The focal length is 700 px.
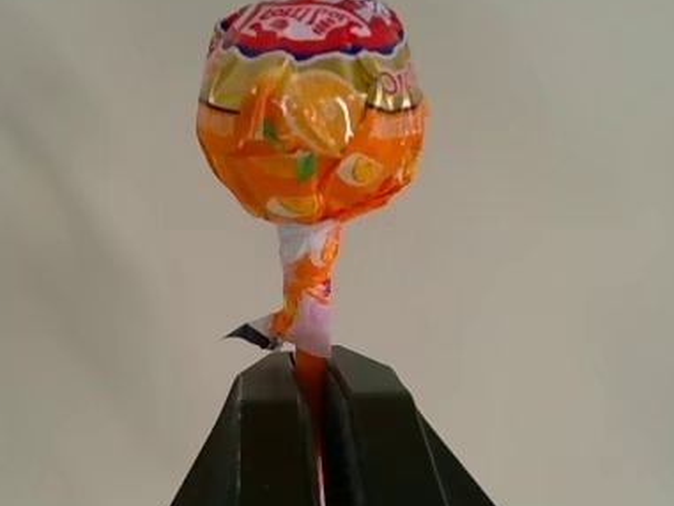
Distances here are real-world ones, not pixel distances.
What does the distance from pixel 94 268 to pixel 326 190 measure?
0.085m

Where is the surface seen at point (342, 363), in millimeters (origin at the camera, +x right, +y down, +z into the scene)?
(1, 15, 92)

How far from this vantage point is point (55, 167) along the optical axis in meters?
0.169

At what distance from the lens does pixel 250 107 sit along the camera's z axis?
9.4cm

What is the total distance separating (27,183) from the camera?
16.8 centimetres

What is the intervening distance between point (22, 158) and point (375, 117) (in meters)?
0.111

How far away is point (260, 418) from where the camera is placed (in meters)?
0.076

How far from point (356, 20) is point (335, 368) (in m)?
0.048

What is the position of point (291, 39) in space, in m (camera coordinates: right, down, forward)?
(-0.006, -0.029, 0.097)

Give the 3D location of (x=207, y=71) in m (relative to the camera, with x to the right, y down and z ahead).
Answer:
(-0.019, -0.026, 0.102)

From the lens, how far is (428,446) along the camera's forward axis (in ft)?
0.238

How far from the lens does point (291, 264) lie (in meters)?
0.102

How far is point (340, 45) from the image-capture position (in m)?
0.097

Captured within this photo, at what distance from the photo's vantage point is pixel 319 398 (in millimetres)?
94

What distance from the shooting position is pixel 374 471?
68 mm
